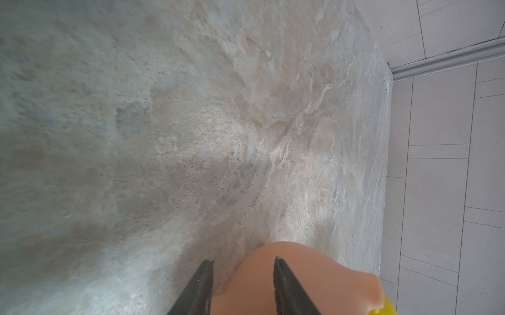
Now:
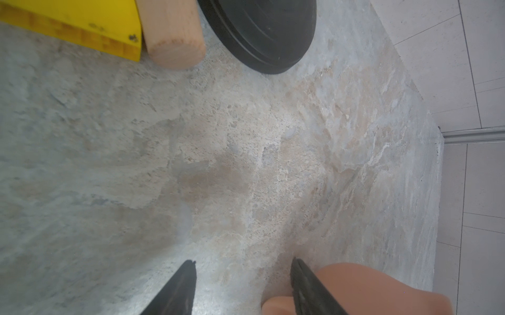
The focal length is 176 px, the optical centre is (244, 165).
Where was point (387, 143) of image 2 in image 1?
[327, 85]
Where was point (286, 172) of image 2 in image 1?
[174, 139]
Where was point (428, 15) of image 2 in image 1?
out of view
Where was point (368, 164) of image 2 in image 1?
[305, 112]
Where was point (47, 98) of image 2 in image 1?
out of view
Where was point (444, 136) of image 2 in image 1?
[393, 72]
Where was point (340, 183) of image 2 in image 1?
[269, 140]
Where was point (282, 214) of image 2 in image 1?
[178, 196]
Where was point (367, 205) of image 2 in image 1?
[309, 157]
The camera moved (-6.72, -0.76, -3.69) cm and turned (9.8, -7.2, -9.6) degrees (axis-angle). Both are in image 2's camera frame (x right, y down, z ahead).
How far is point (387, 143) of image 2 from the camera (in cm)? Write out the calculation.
Match in image 1: (327, 85)
Lens distortion: small, but non-square pixels can throw off triangulation
Depth ~ 29.2 cm
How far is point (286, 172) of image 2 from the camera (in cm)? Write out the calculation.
Match in image 1: (174, 139)
Lens distortion: small
With the camera's turn undone = (174, 139) rotated by (-9.8, 7.2, 9.6) degrees = (202, 161)
Shift in x = 202 - 286 = -84 px
Pixels from centre = 202 - 244 = -42 px
Depth = (focal length * move right - pixels from centre * move ahead) / shift = (176 * (-6.72) - (-42) * (-3.69)) / (-84) = (-1182.72 - 154.98) / (-84) = -1337.7 / (-84) = 15.9 cm
